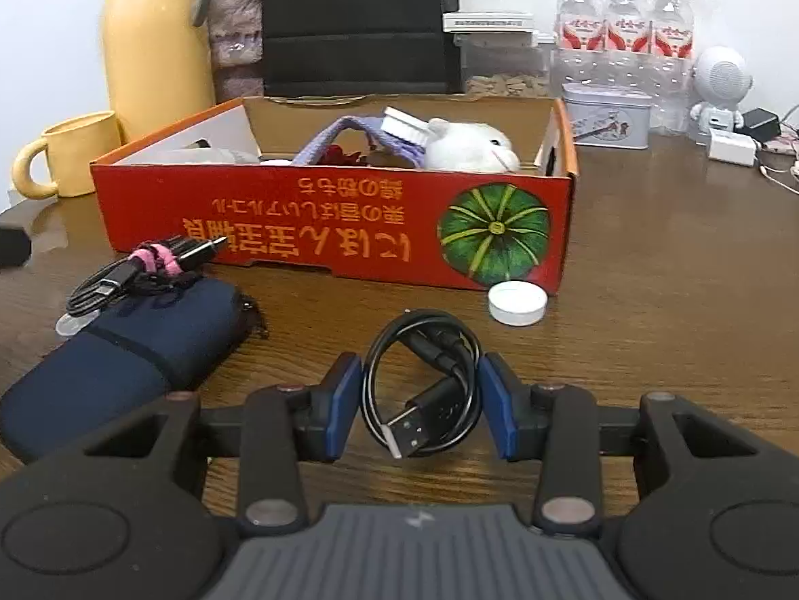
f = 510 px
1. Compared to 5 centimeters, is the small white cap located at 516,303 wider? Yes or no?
No
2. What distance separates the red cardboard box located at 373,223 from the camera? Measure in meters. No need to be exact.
0.27 meters
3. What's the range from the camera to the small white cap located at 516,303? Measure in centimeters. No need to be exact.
25 centimeters
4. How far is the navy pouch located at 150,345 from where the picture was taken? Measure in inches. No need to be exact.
8 inches
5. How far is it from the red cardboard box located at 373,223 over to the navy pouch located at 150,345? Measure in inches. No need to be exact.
5 inches
